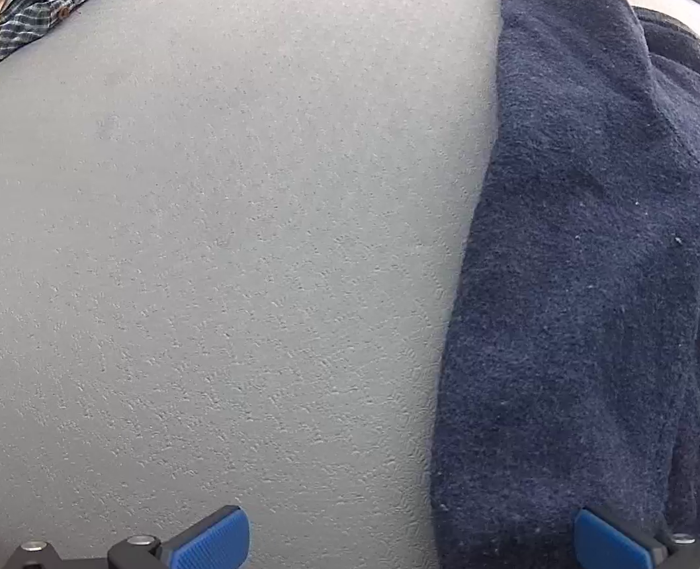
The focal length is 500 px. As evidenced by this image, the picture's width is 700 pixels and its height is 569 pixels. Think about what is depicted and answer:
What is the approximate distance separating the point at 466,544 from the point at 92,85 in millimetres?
335

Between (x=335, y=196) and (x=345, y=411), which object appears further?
(x=335, y=196)

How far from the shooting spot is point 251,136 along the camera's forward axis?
24.7 cm

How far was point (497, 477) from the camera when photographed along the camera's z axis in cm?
16.0

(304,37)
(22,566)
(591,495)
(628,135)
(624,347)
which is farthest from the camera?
(304,37)

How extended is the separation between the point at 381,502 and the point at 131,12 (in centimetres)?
39.2

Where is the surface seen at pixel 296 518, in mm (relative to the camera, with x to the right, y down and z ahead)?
(-21, 81, 159)

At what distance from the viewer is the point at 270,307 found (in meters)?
0.20

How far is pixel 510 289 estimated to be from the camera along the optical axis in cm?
20.0

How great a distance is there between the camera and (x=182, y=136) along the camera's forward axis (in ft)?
0.81

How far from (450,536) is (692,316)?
145 mm

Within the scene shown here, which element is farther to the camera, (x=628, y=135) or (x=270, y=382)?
(x=628, y=135)

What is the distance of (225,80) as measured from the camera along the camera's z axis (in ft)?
0.89

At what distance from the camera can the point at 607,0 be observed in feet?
0.97

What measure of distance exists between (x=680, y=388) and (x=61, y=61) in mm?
435

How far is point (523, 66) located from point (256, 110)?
0.16 m

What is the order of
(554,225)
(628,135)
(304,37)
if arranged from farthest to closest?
(304,37) > (628,135) > (554,225)

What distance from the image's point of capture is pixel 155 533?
0.15 meters

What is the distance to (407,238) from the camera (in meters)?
0.22

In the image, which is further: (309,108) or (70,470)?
(309,108)

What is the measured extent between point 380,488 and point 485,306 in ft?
0.28

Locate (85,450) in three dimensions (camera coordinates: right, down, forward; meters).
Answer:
(-0.105, 0.058, 0.166)

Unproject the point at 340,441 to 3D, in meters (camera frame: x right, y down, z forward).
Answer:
(-0.004, 0.056, 0.172)
